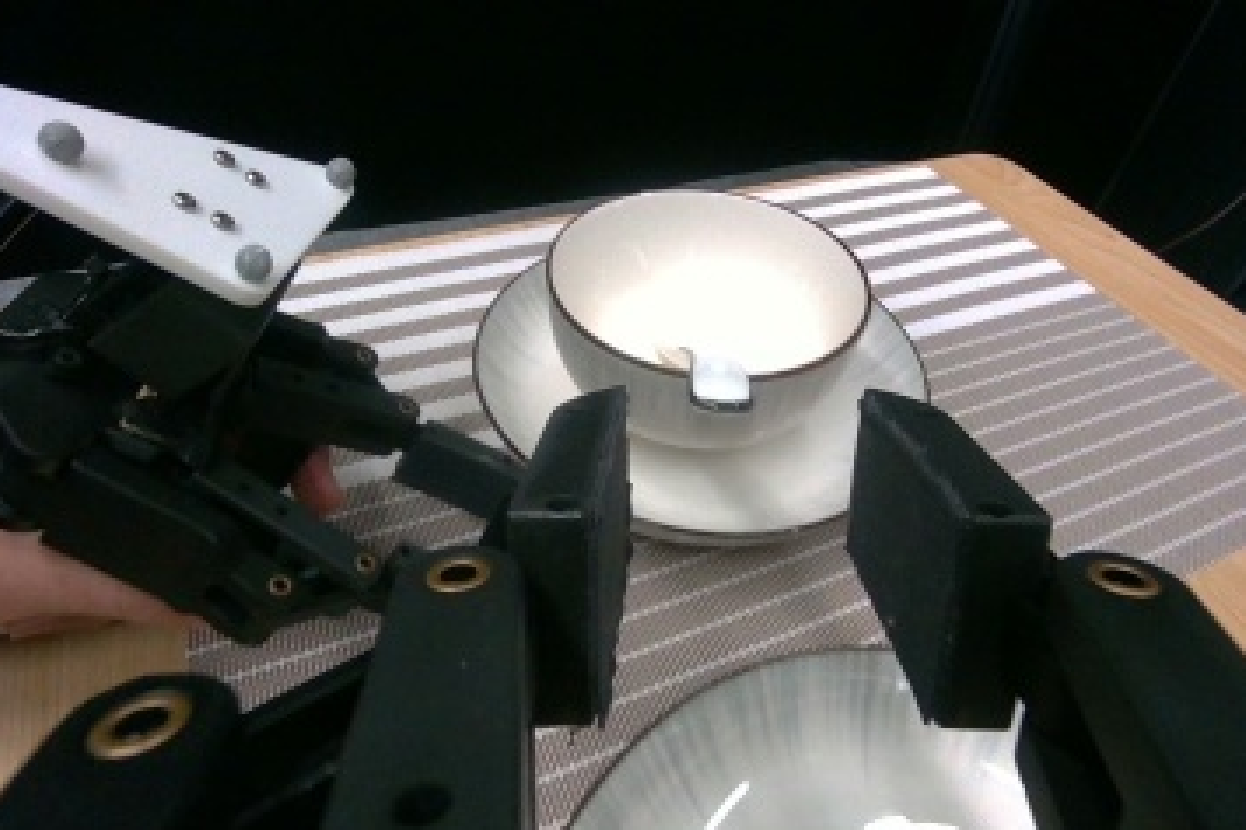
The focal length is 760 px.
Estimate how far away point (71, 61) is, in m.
0.999
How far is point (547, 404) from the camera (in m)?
0.307
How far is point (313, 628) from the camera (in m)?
0.239
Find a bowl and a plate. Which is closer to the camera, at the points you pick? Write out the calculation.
Bowl: pixel (712, 299), depth ≈ 32.0 cm
Plate: pixel (715, 499), depth ≈ 28.0 cm
Compare the depths: 28.0 < 32.0
Closer to the camera: plate
